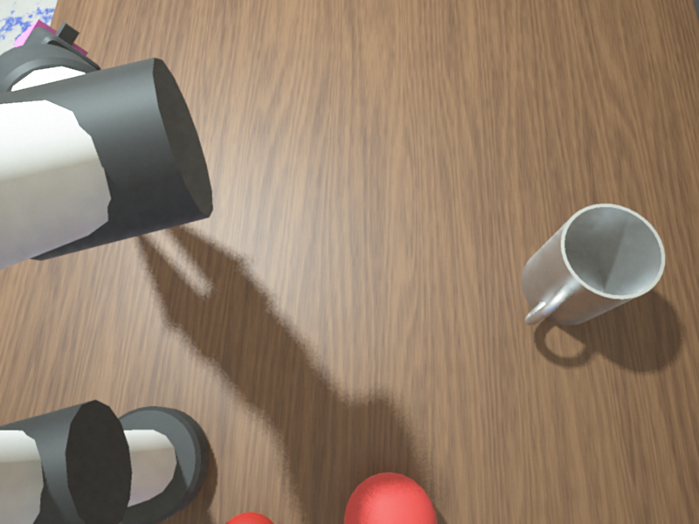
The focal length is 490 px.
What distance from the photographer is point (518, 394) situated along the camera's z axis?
498 millimetres

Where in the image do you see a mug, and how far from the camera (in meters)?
[598, 258], 0.522 meters

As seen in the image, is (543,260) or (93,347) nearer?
(543,260)

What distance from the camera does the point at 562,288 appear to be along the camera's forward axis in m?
0.436

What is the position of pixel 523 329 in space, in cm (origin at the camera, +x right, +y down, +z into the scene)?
(18.6, 7.2, 51.9)

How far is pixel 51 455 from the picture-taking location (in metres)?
0.270

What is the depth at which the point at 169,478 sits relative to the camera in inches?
17.43

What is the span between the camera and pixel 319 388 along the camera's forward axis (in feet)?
1.658

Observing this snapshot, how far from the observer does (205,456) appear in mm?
472

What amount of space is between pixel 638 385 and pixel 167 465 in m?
0.465

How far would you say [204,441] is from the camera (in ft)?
1.568

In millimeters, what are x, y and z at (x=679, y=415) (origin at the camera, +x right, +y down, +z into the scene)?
(330, 154, 488)

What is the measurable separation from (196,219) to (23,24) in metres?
2.230

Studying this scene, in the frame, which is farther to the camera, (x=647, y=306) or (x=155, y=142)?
(x=647, y=306)

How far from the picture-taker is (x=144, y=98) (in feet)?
0.680

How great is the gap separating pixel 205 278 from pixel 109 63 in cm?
33.9

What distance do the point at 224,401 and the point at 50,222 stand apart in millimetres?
353

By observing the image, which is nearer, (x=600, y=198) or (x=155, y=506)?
(x=155, y=506)
